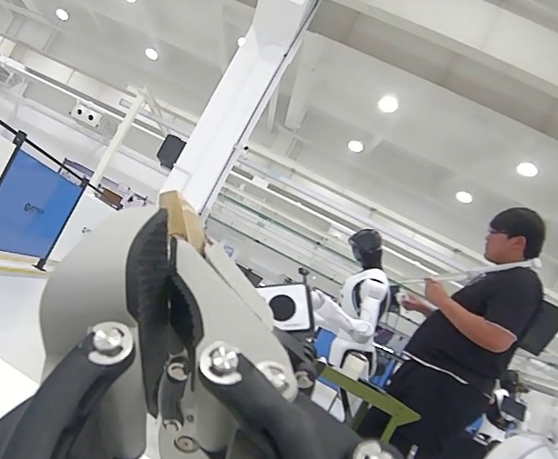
(1) Work out whether the point at (23, 361) or the point at (262, 242) is the more distant one.
Solution: the point at (262, 242)
(2) What's the depth of the point at (295, 239) in this frame?
Solution: 6.73 m
(3) is the point at (321, 259) closer than 3.1 m to the camera
(yes/no)
Solution: no
(4) Can you tell how far the point at (247, 228) is from the camera?
Solution: 6.65 m
(5) What's the distance from my viewpoint to the point at (40, 34)?
Solution: 6.19 m
